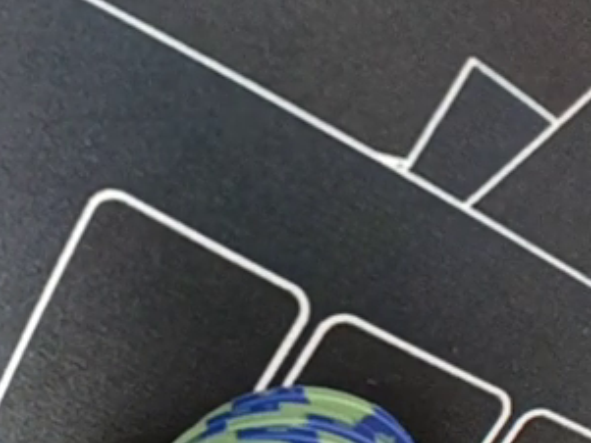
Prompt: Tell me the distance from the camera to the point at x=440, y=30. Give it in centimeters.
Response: It's about 8.7 cm away.

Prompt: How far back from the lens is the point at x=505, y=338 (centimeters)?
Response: The point at x=505, y=338 sits about 9.6 cm away.

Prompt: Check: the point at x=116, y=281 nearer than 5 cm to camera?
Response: no

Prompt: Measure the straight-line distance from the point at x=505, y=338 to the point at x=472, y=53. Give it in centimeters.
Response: Around 4.1 cm, point to point.

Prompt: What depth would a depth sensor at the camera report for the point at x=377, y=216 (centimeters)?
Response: Depth: 9.1 cm.

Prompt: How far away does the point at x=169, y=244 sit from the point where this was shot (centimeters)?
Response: I'd say 9.0 cm.

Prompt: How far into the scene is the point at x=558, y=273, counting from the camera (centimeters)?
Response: Depth: 9.4 cm.

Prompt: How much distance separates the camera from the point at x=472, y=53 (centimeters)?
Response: 8.8 cm or so.

